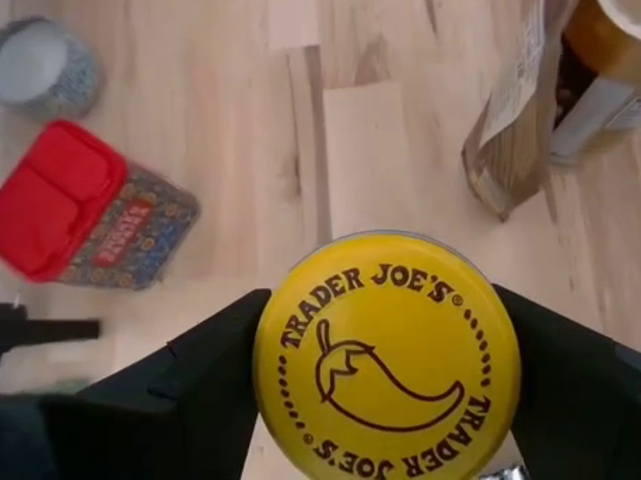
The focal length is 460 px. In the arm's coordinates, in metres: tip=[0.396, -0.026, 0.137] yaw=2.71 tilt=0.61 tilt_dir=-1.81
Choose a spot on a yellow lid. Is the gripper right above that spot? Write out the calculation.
Yellow lid: pixel (385, 354)
Spot straight below the gripper: (378, 312)
Gap right in the picture ≈ 0.002 m
Gap up in the picture ≈ -0.009 m
Picture right, in the arm's axes = (cos(yaw), sin(yaw)) = (cos(2.71), sin(2.71)) = (-0.908, 0.418)
Picture up, in the arm's axes = (-sin(yaw), cos(yaw)) = (-0.418, -0.908)
Move = gap right × picture right + gap up × picture up = 0.002 × (-0.908, 0.418) + (-0.009) × (-0.418, -0.908) = (0.002, 0.009) m
Goal = tip + move = (0.396, -0.026) + (0.002, 0.009) = (0.398, -0.017) m
Distance to move = √(0.002² + 0.009²) = 0.009 m
Lined up (within 0.02 m)? 0.009 < 0.02, so yes
